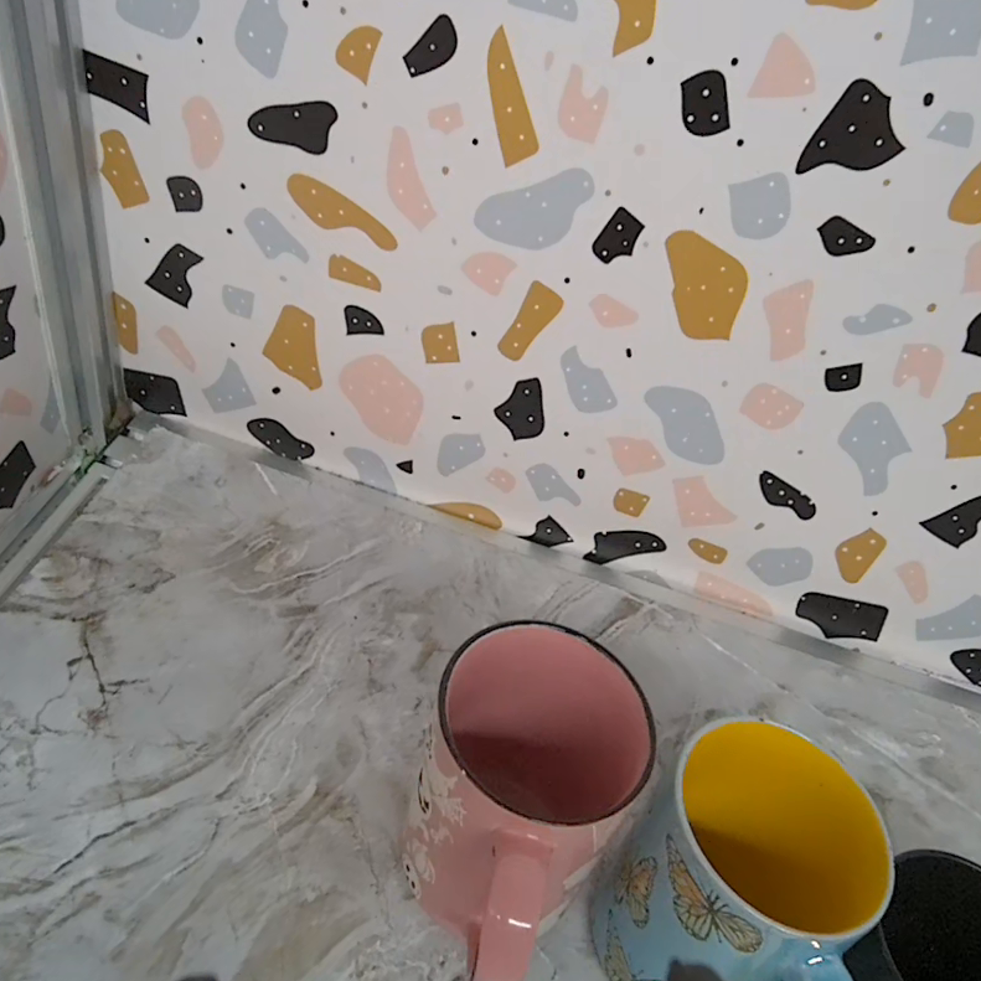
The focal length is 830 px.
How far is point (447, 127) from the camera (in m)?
0.430
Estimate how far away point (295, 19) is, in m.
0.415
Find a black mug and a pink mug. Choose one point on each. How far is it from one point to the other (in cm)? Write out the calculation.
Black mug: at (963, 970), depth ~ 35.1 cm
Pink mug: at (541, 743), depth ~ 38.0 cm
Gap across the image ~ 19.3 cm
Depth gap = 38.0 - 35.1 = 2.9 cm
Total distance = sqrt(gap across the image**2 + depth gap**2) = sqrt(19.3**2 + 2.9**2) = 19.5 cm
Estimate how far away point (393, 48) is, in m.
0.412
